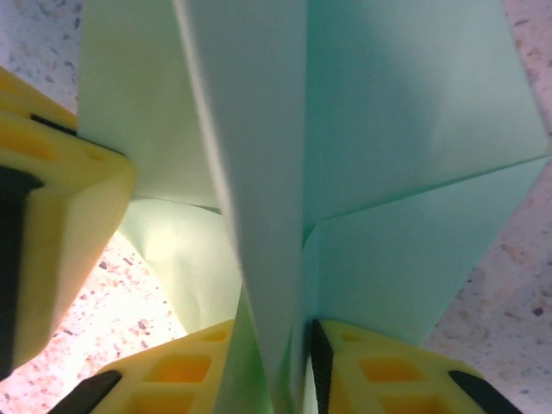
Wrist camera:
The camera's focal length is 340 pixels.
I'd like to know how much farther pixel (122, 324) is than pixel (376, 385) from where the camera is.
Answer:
The front-to-back separation from pixel (376, 385) back to pixel (122, 324) is 5.6 cm.
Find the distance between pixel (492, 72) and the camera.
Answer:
From the look of it, pixel (492, 72) is 6.8 cm from the camera.
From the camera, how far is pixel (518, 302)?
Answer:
From where the picture was taken, pixel (518, 302) is about 7.7 cm away.
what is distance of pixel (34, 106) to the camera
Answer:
The z-distance from the camera to pixel (34, 106) is 6.4 cm.
